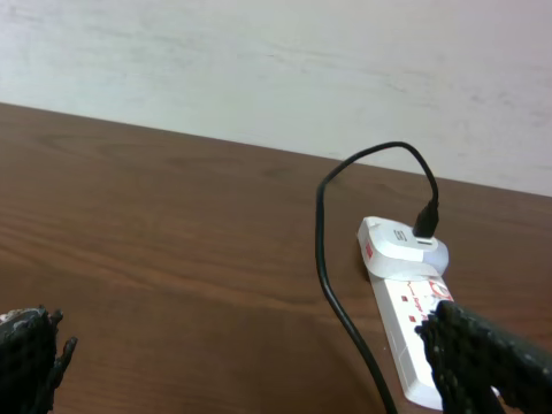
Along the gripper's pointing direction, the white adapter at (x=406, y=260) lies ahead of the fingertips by twenty-one centimetres.
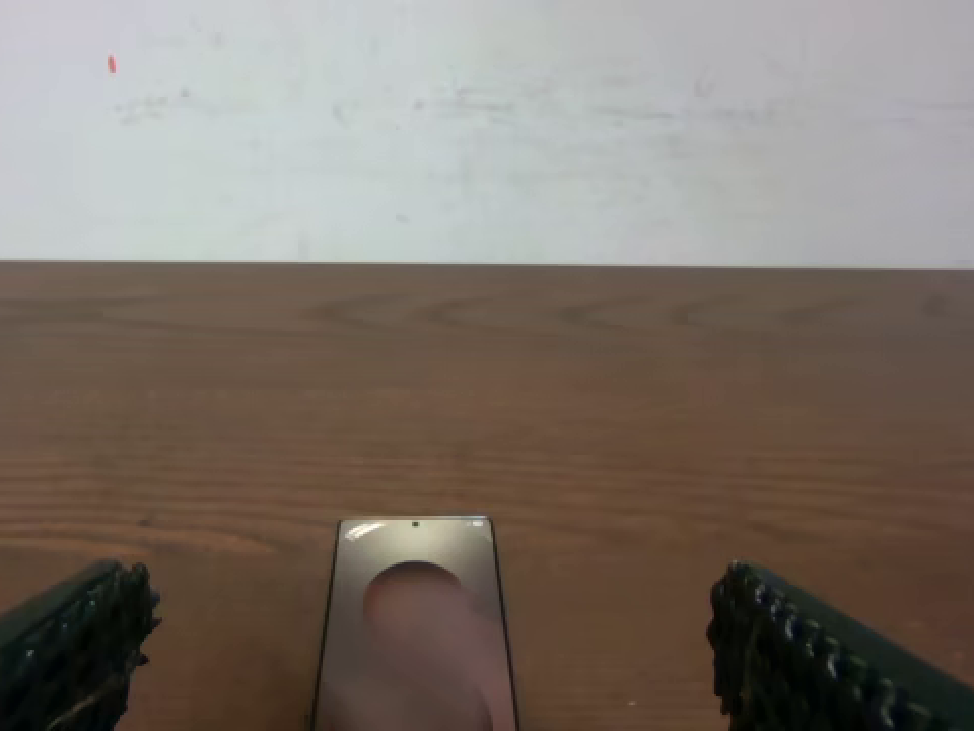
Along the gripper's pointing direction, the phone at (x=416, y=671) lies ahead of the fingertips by eleven centimetres.
